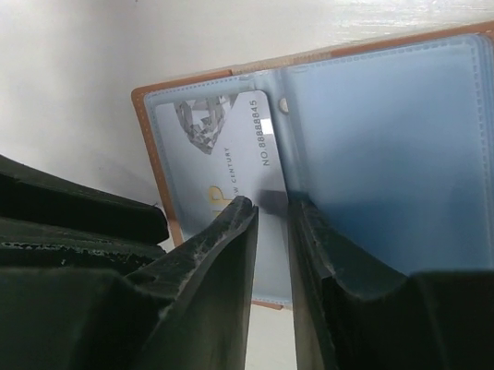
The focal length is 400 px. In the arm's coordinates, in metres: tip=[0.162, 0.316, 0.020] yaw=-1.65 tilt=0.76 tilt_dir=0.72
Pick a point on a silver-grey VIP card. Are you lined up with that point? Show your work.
Silver-grey VIP card: at (215, 142)
Where the gripper would land if lowered vertically: (280, 200)
Error right in the image ≈ -0.033 m
Error up in the image ≈ 0.016 m
Image right, in the arm's axes = (cos(yaw), sin(yaw)) = (cos(-1.65), sin(-1.65)) = (-0.079, -0.997)
Image up, in the arm's axes = (-sin(yaw), cos(yaw)) = (0.997, -0.079)
Move = error right × image right + error up × image up = -0.033 × (-0.079, -0.997) + 0.016 × (0.997, -0.079) = (0.019, 0.032) m
New position = tip + move = (0.162, 0.316) + (0.019, 0.032) = (0.181, 0.348) m
Length of the move = √(0.019² + 0.032²) = 0.037 m
Lined up (within 0.02 m)? 0.037 ≥ 0.02, so no
